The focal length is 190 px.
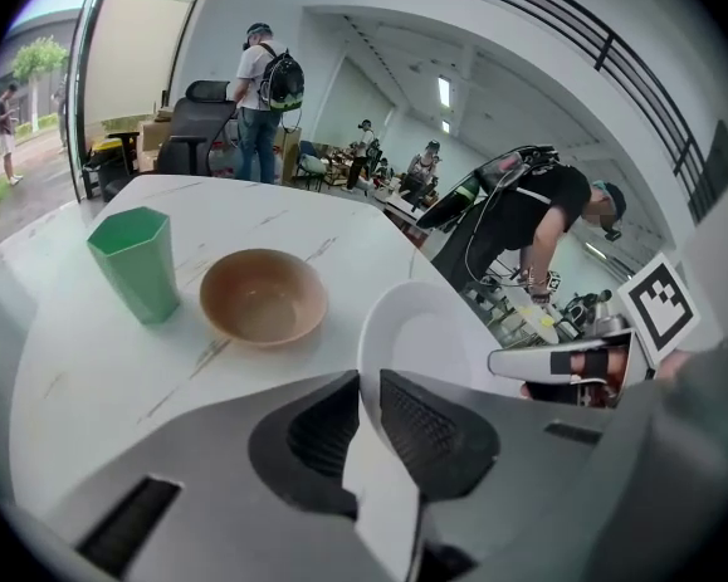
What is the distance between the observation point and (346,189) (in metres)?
3.888

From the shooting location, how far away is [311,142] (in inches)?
107.18

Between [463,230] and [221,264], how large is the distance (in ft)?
3.151

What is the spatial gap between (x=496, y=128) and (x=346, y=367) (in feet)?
16.156

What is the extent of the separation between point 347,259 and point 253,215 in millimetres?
199

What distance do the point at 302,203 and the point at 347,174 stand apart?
4493 mm

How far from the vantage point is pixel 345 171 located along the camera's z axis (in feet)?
13.369

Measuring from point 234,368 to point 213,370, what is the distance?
19 mm

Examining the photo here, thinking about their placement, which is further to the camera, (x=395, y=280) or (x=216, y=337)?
(x=395, y=280)

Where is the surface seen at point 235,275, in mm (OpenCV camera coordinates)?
(-134, -14, 177)

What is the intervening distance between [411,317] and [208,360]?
183 mm

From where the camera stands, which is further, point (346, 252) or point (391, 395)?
point (346, 252)

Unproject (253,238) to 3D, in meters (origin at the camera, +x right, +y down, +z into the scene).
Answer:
(-0.177, -0.082, 0.272)

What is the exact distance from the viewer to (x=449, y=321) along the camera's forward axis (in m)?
0.153

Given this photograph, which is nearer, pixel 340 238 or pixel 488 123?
pixel 340 238

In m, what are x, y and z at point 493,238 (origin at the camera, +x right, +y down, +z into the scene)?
(0.596, -0.237, 0.747)

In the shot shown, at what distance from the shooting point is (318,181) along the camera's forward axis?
10.437ft

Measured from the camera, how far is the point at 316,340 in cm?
20.5

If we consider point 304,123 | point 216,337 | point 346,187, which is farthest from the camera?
point 346,187

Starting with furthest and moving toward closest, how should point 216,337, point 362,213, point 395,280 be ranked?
1. point 362,213
2. point 395,280
3. point 216,337

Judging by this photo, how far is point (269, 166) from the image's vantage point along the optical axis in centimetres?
150.4

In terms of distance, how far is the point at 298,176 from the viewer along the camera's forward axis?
301.3 centimetres

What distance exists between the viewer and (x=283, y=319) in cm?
19.8
